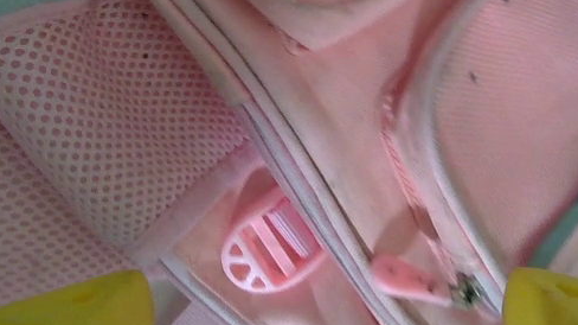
### Using the teal trim strip at x=572, y=218 as the anchor, say whether the bag at x=391, y=78 is right or left of it in the image.
(A) right
(B) left
(B) left

### Picture-wise, does getting the teal trim strip at x=572, y=218 to the bag at x=391, y=78 require moving it down or up?
(A) down
(B) up
(B) up

